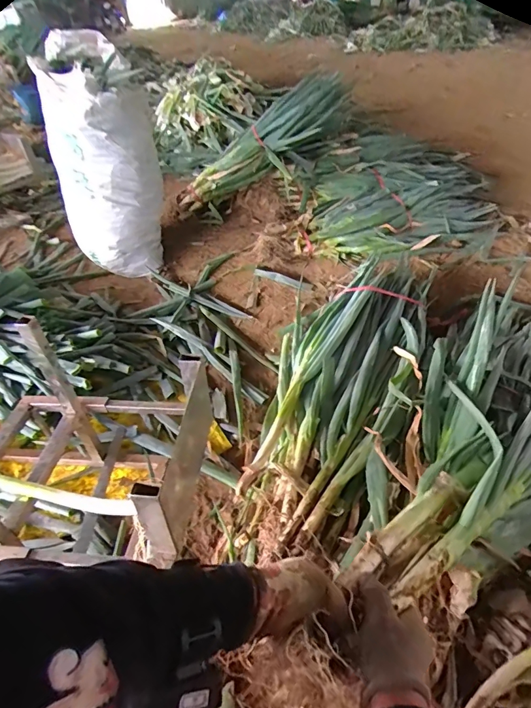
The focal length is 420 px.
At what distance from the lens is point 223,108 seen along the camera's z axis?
253.9 cm

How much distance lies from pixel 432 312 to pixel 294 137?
3.315 feet

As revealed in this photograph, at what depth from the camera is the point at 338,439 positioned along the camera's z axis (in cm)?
88.1

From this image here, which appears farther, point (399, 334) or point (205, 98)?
point (205, 98)

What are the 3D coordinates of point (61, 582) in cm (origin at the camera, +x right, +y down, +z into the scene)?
(-15.2, 17.1, 31.2)

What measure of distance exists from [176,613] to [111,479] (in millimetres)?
680

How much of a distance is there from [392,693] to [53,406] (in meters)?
0.811

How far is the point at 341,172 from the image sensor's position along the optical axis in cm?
195.4

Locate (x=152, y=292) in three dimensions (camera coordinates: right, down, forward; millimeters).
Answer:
(-421, -227, 1551)

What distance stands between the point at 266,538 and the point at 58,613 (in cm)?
52.4

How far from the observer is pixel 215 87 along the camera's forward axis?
2.475 m

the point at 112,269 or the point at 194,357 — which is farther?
the point at 112,269

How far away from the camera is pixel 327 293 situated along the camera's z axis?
144.9 cm

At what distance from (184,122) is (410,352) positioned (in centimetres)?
223.5

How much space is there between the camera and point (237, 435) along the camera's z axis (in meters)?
1.027

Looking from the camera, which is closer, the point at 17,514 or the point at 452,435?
the point at 17,514

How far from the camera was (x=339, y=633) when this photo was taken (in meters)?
0.406

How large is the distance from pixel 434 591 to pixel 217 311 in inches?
40.58

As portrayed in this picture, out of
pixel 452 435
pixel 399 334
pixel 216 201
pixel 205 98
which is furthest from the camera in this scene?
pixel 205 98

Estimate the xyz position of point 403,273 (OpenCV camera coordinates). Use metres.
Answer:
(0.463, -0.268, 1.400)

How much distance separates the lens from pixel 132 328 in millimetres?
1347

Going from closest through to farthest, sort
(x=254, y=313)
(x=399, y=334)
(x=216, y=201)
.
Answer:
(x=399, y=334), (x=254, y=313), (x=216, y=201)

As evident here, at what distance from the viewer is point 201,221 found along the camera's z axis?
197.6 cm
